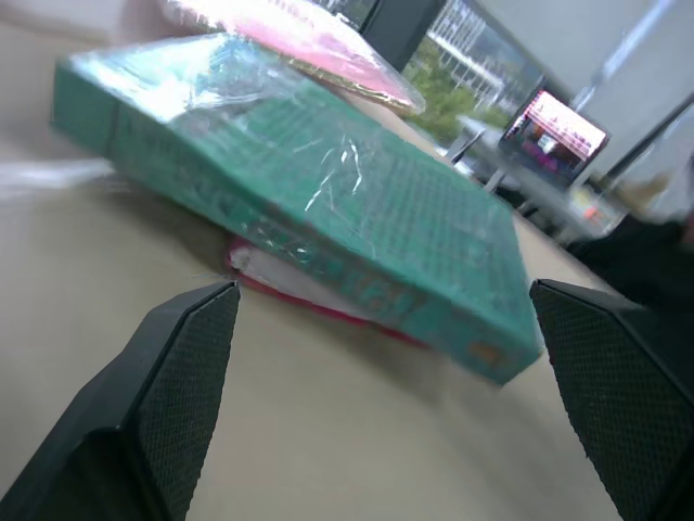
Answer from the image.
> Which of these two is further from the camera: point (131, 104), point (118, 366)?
Point (131, 104)
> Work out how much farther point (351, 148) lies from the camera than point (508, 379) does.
Roughly 6.3 cm
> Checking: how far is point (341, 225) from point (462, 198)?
Roughly 15.0 cm
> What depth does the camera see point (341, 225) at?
Roughly 19.9 cm
